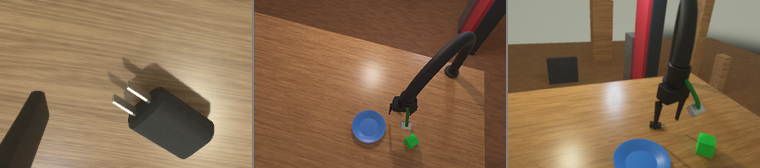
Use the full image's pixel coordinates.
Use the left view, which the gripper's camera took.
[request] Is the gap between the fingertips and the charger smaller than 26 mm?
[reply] Nope.
